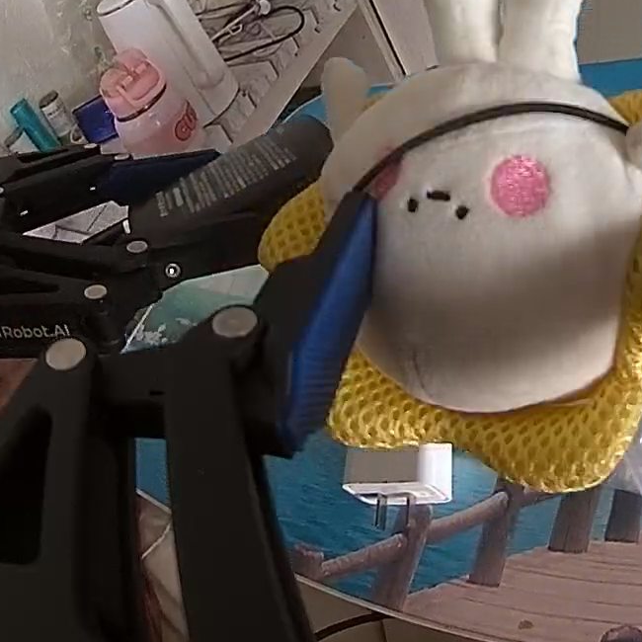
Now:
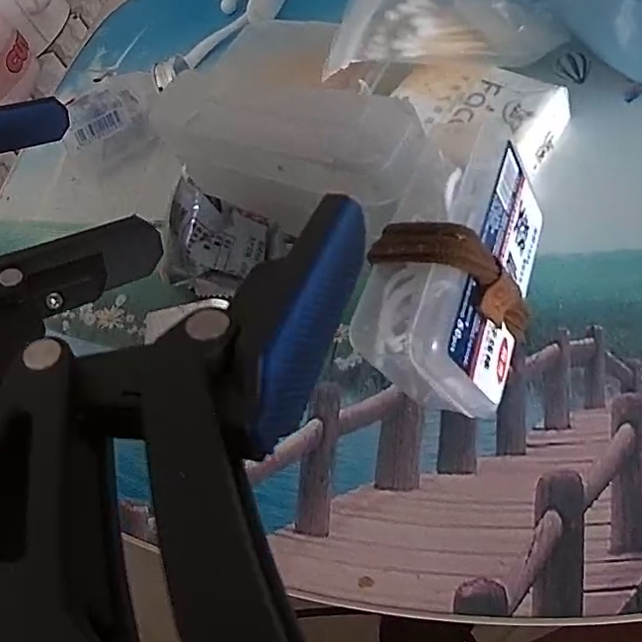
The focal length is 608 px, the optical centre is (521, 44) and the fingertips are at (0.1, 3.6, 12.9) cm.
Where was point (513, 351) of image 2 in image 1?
out of view
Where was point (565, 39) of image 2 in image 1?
out of view
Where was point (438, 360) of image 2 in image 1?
[639, 452]
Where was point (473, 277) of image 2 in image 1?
out of view
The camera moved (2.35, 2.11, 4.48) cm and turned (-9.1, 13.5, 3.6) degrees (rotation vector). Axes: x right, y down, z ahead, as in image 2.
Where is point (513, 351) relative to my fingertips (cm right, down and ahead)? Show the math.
Match in image 1: out of view, so can't triangulate
Estimated depth ≈ 17.3 cm
Right of the camera ≈ -0.3 cm
Down from the camera ≈ 9.6 cm
Offset = (right, down, depth) - fingertips = (-0.3, 9.6, 17.3) - (0.1, 3.6, 12.9) = (-0.4, 6.0, 4.4) cm
Between the fingers? no
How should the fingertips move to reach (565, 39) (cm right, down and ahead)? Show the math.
Match in image 1: out of view, so can't triangulate
Estimated depth ≈ 26.5 cm
Right of the camera = (x - centre x) × depth / focal length = (565 - 521) × 26.5 / 608 = 1.9 cm
Down from the camera = (y - centre y) × depth / focal length = (39 - 44) × 26.5 / 608 = -0.2 cm
Offset = (right, down, depth) - fingertips = (1.9, -0.2, 26.5) - (0.1, 3.6, 12.9) = (1.8, -3.8, 13.6) cm
Between the fingers? no
